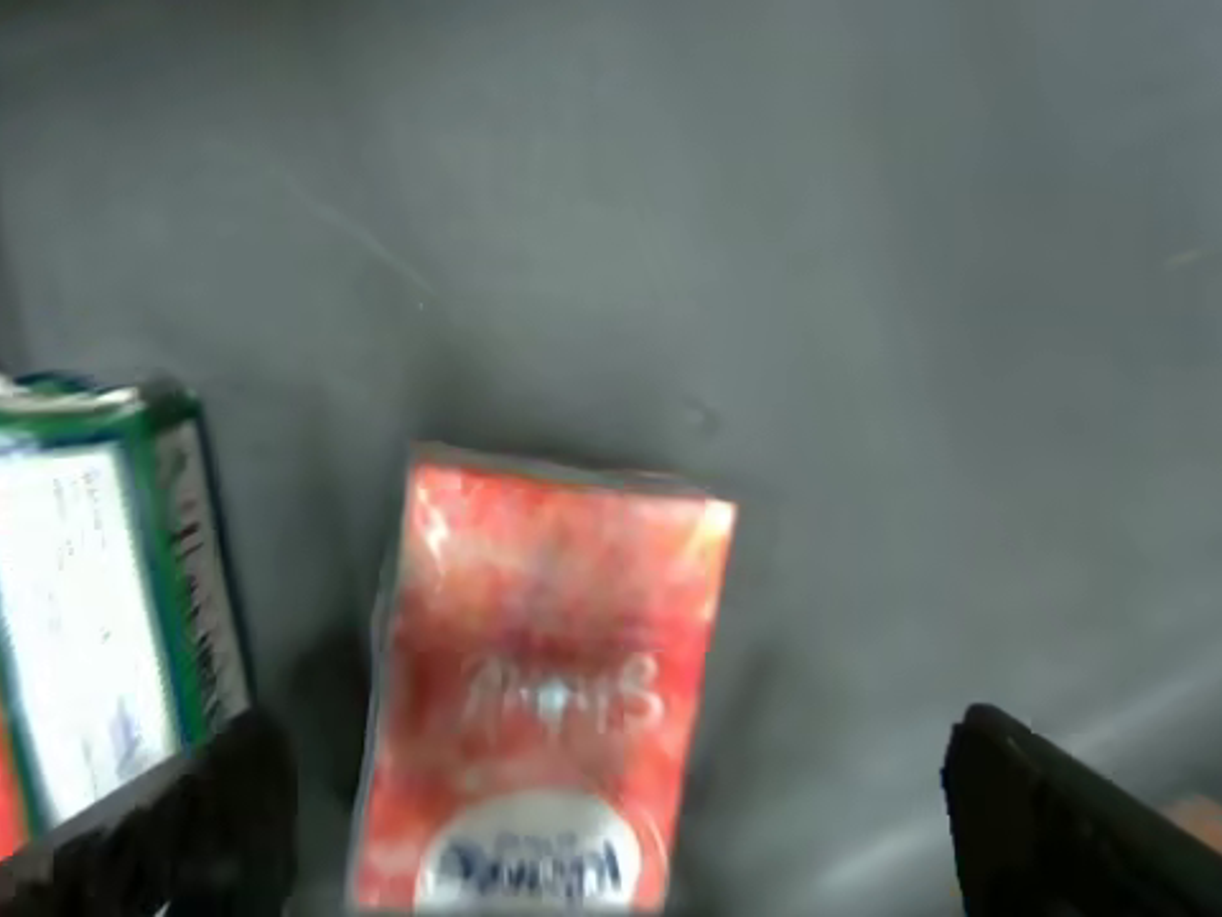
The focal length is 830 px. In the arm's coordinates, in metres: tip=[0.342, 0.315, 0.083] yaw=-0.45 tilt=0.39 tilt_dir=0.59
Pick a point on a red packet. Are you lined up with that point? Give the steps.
Red packet: at (535, 689)
Where the gripper would land: (588, 681)
Error right in the picture ≈ -0.007 m
Error up in the picture ≈ -0.001 m
Picture right, in the arm's axes = (cos(yaw), sin(yaw)) = (cos(-0.45), sin(-0.45)) = (0.900, -0.435)
Picture up, in the arm's axes = (-sin(yaw), cos(yaw)) = (0.435, 0.900)
Move = error right × picture right + error up × picture up = -0.007 × (0.900, -0.435) + (-0.001) × (0.435, 0.900) = (-0.007, 0.002) m
Goal = tip + move = (0.342, 0.315) + (-0.007, 0.002) = (0.335, 0.317) m
Length of the move = √((-0.007)² + 0.002²) = 0.007 m
Lined up (within 0.02 m)? 0.007 < 0.02, so yes
